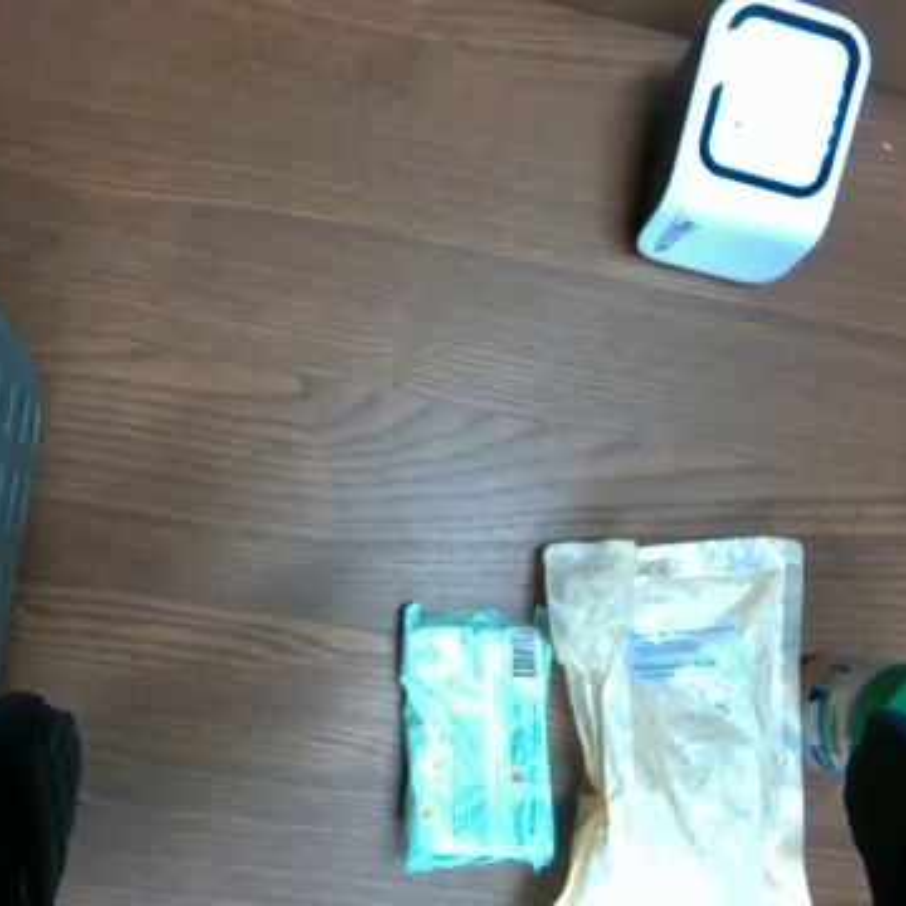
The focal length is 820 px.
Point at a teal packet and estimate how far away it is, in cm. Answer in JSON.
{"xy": [479, 655], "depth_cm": 40.3}
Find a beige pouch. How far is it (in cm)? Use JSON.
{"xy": [673, 615], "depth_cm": 42.4}
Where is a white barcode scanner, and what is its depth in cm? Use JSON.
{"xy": [768, 84], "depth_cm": 41.4}
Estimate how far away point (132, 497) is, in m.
0.41
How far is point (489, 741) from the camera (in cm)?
39.5
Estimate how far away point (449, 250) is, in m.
0.46
